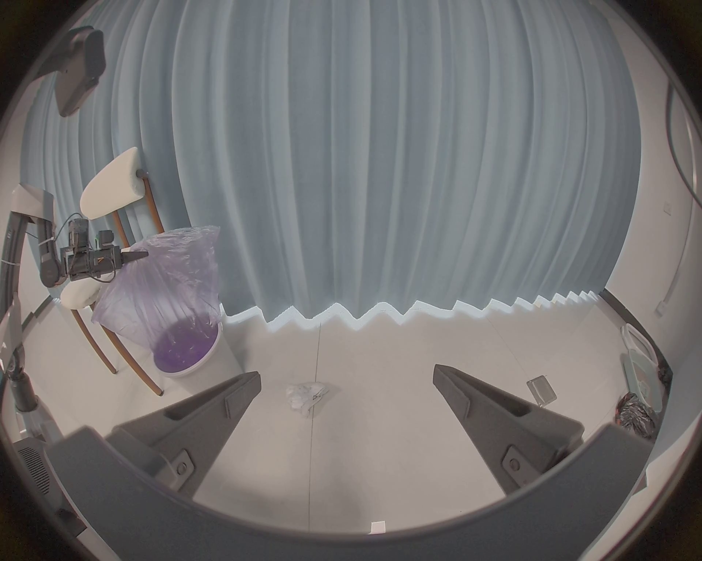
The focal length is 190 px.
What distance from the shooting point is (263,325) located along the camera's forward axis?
779 millimetres

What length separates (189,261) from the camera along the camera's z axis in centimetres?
37.8

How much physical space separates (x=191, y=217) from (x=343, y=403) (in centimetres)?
79.5

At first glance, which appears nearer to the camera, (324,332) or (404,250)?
(404,250)

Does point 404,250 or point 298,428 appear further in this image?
point 404,250

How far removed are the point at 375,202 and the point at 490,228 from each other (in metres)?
0.453

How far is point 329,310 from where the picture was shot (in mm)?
860

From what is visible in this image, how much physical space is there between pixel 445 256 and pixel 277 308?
2.361 feet

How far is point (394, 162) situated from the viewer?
0.490m

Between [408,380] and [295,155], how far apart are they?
2.521 ft

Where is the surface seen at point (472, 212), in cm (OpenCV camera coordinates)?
(42.7, -24.6, 55.7)

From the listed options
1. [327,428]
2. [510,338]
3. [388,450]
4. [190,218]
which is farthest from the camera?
[510,338]

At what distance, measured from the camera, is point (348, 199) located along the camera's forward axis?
1.806 feet

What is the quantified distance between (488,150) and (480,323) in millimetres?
696

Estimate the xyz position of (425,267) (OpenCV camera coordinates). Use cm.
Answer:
(30.0, -6.1, 70.3)

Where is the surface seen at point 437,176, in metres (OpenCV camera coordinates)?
(0.270, -0.325, 0.495)

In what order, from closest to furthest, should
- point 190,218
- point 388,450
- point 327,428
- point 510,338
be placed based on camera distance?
point 388,450 → point 327,428 → point 190,218 → point 510,338

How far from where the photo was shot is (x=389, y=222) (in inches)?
23.55

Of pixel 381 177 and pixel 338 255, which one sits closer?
pixel 381 177

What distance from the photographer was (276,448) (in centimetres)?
39.1

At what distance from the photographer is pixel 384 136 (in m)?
0.442

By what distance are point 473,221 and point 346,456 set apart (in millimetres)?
824

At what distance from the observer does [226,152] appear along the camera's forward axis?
1.437 feet
